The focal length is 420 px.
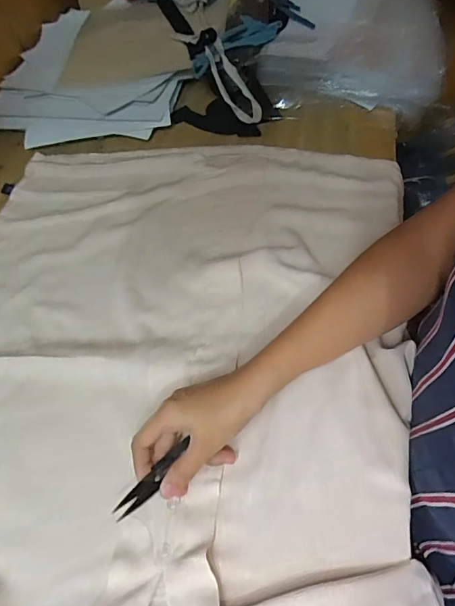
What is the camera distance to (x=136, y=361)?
445 mm

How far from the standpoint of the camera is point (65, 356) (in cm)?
46.2

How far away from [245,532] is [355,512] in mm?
90

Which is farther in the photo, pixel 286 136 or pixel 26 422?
pixel 286 136

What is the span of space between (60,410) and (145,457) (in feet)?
0.378

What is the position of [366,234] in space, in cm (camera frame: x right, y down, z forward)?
(16.9, -8.3, 47.8)

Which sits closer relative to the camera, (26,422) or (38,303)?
(26,422)

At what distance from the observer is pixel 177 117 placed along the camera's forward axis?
633 millimetres

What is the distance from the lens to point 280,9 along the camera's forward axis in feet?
2.133

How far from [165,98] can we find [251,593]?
1.965ft

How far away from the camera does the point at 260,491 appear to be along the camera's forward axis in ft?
1.227

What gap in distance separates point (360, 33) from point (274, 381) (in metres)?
0.547

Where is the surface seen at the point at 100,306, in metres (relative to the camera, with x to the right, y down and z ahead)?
(-0.130, -0.001, 0.501)

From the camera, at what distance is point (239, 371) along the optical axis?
0.366 meters

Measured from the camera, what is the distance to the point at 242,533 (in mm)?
362

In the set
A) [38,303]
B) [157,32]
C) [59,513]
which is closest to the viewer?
[59,513]

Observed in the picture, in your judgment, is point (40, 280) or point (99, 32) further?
point (99, 32)

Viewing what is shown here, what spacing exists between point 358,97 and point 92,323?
18.13 inches

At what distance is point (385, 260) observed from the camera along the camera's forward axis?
0.342 meters

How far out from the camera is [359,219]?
48.7 cm

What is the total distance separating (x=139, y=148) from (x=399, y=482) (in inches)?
20.80

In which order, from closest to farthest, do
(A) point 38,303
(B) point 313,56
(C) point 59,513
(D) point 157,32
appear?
(C) point 59,513 → (A) point 38,303 → (B) point 313,56 → (D) point 157,32

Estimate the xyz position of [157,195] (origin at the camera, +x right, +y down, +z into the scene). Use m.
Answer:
(-0.083, -0.142, 0.559)
